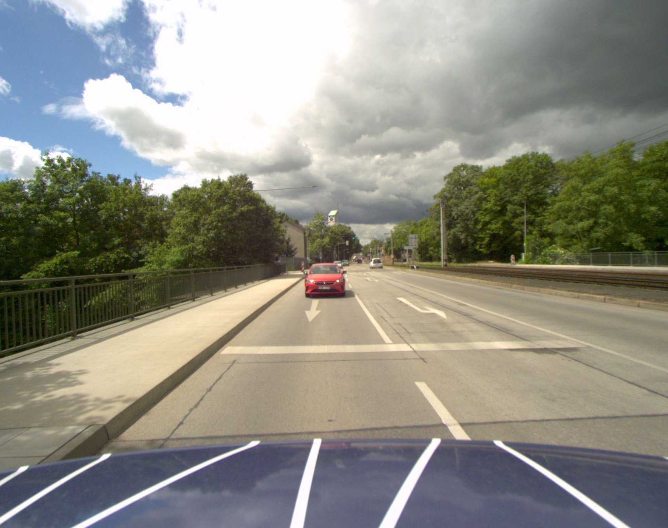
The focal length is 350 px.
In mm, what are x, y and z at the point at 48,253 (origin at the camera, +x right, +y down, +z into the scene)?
(-23944, -883, 28310)

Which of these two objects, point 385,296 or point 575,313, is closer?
point 575,313

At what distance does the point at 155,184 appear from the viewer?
37.2m

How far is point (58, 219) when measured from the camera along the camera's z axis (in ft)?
108

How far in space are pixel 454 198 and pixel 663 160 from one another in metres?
25.7

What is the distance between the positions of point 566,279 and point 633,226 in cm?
2423

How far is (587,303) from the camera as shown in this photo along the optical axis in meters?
11.9

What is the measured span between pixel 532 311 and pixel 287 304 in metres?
8.19

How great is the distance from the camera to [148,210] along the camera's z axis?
114 feet

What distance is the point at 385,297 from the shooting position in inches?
602

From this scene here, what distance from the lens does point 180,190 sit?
3647cm

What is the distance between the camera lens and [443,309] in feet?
38.4

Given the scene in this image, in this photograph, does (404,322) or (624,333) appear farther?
(404,322)

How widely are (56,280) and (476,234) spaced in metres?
55.4

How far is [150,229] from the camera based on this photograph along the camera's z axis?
32504mm

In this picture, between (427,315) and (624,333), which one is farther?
(427,315)

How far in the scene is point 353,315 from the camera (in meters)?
10.8

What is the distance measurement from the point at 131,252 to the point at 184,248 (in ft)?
36.6

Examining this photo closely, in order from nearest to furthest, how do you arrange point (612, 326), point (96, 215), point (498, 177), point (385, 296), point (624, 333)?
point (624, 333)
point (612, 326)
point (385, 296)
point (96, 215)
point (498, 177)

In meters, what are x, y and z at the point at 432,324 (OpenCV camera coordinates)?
(2.51, 1.56, 9.19)

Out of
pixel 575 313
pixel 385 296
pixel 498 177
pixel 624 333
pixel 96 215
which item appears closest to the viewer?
pixel 624 333

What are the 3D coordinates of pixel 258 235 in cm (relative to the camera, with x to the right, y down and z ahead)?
(-641, -236, 2939)

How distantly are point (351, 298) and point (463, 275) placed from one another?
13546mm
